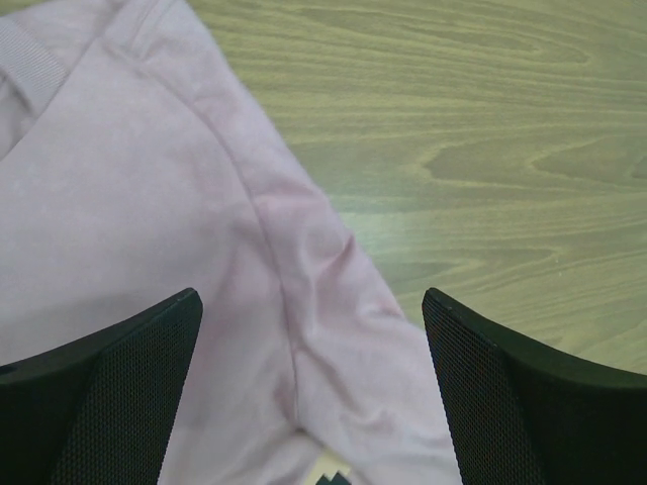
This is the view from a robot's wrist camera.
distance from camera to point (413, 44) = 27 cm
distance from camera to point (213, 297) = 21 cm
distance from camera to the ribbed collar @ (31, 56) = 18 cm
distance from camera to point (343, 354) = 24 cm
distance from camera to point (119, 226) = 20 cm
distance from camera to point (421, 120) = 27 cm
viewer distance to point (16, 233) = 18 cm
